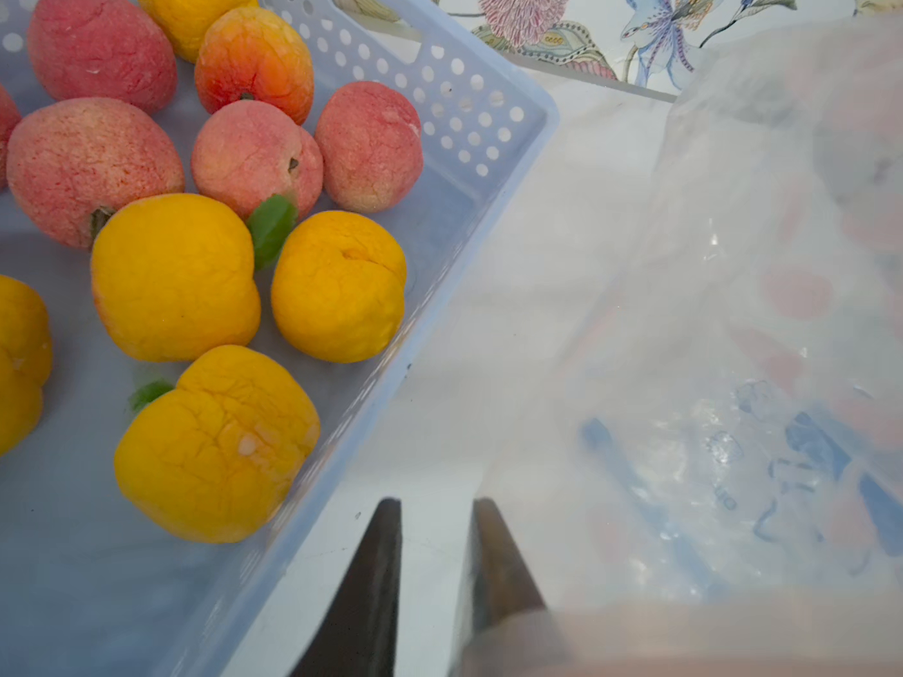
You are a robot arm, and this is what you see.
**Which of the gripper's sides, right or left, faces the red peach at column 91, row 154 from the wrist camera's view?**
left

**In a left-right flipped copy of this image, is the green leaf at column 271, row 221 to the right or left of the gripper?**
right

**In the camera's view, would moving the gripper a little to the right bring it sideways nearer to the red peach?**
no

